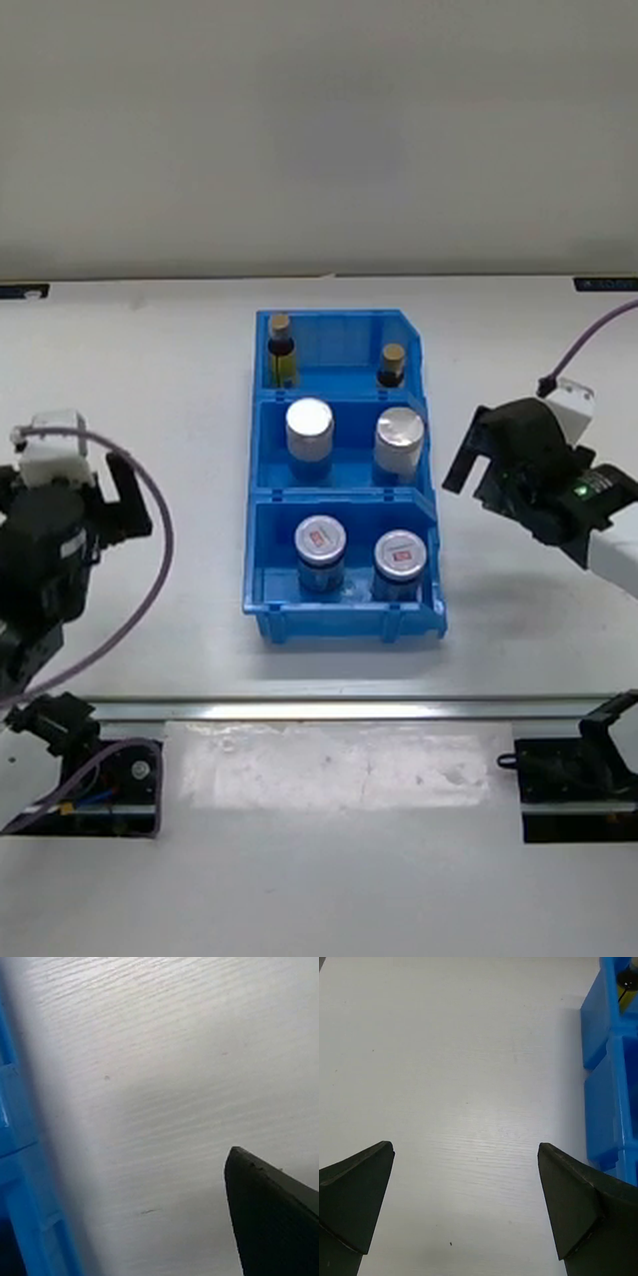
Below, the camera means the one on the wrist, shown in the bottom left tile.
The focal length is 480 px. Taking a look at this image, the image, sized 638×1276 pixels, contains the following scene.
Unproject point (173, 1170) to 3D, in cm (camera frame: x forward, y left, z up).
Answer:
(27.4, -0.7, -3.0)

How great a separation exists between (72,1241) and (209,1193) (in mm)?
80

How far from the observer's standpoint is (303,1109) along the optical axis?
0.859 feet

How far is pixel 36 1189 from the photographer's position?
9.14 inches

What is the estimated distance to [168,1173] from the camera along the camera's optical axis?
0.28 metres

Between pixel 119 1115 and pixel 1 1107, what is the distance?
73mm

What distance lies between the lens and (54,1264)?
0.24 meters

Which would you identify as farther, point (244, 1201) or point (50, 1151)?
point (50, 1151)

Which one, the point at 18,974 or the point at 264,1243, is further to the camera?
the point at 18,974

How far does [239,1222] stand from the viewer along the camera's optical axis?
140 millimetres

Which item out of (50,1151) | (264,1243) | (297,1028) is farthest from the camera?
(50,1151)

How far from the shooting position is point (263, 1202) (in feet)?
0.39

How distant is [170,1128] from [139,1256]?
0.08 meters

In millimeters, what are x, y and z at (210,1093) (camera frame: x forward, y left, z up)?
(266, -27, 13)

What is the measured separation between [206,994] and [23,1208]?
0.15 m

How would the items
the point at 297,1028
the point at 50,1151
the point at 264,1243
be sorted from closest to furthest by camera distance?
the point at 264,1243 < the point at 297,1028 < the point at 50,1151

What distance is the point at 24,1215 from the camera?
22.7 centimetres

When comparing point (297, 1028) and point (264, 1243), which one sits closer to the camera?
point (264, 1243)

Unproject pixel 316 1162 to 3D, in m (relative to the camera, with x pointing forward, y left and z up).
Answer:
(0.264, -0.082, -0.024)

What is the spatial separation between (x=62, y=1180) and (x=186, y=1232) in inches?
3.06

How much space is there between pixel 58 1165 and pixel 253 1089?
0.12 m

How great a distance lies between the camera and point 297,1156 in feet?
0.87

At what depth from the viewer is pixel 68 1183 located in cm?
28.2
